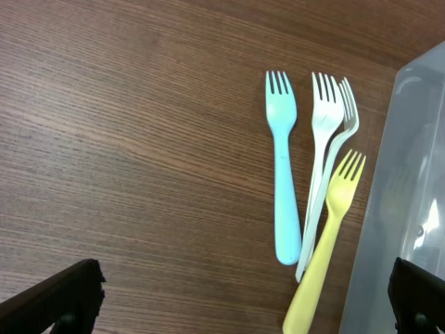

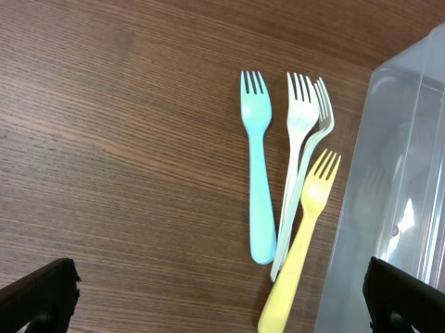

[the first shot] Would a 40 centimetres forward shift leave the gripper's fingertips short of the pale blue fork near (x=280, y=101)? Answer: No.
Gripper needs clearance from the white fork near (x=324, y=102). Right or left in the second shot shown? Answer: Left.
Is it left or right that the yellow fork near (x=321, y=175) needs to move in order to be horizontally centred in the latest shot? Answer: Left.
